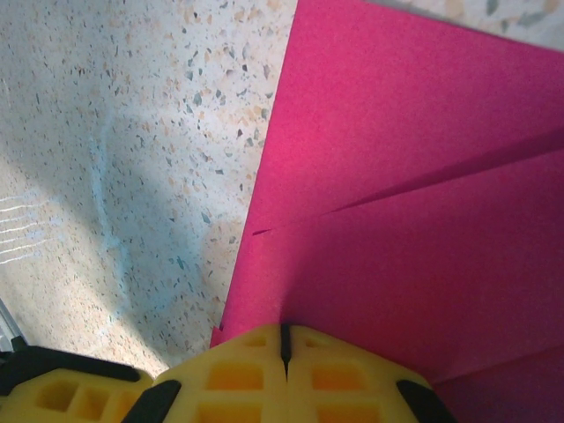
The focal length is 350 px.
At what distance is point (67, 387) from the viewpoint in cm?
10.9

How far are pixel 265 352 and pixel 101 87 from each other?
0.119 metres

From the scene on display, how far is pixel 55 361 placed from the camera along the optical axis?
11.4 centimetres

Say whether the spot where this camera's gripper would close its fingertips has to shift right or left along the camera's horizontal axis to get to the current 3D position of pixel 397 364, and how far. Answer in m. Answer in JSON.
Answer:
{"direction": "right", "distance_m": 0.021}

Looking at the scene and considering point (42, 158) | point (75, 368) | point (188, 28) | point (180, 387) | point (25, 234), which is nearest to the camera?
point (180, 387)

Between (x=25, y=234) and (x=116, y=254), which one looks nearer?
(x=116, y=254)

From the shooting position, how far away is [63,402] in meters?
0.109

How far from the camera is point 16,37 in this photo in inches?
7.14

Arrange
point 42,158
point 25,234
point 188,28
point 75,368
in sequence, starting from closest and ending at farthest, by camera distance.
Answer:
1. point 188,28
2. point 75,368
3. point 42,158
4. point 25,234

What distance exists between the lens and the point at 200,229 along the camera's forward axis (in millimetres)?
111

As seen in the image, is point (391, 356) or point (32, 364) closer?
point (391, 356)

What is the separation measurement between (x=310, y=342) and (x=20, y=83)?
22.1cm

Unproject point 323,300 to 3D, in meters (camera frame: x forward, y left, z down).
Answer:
(0.080, -0.009, 0.020)

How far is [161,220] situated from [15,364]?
63 millimetres

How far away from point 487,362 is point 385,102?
49 mm

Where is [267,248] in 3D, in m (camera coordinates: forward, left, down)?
(0.088, 0.004, 0.009)

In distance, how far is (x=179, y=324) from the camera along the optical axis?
13.7 cm

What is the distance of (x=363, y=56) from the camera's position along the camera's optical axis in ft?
0.202

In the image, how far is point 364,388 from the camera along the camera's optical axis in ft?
0.212

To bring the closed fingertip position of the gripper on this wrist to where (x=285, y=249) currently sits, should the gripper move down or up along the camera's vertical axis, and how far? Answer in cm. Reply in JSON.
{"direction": "up", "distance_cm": 2.6}

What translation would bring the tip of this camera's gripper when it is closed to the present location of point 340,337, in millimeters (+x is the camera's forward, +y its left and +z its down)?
(-13, -12, -6)

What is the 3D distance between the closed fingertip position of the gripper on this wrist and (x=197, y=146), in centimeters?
6.1

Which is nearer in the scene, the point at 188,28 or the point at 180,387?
the point at 180,387

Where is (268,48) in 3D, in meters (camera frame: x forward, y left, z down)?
(0.076, 0.003, -0.037)

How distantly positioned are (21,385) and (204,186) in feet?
0.267

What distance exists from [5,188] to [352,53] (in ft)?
1.092

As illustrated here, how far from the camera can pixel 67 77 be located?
15.1 centimetres
